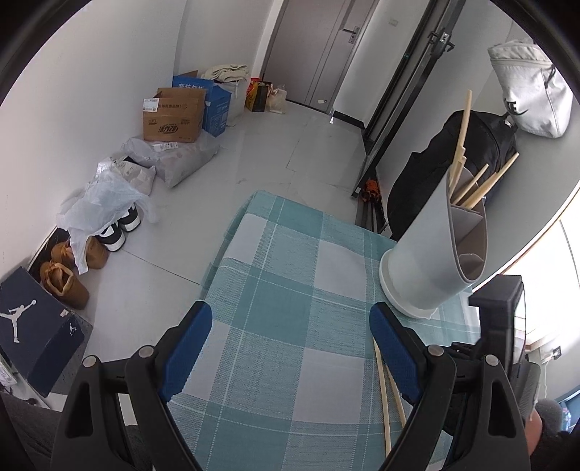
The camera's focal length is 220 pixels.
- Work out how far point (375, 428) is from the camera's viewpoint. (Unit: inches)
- 6.3 in
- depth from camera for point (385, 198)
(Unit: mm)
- 1082 mm
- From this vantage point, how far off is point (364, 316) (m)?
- 0.245 m
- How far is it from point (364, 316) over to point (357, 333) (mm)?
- 25 mm
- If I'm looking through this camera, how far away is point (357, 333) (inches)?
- 9.0 in
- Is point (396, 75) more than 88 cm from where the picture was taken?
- yes
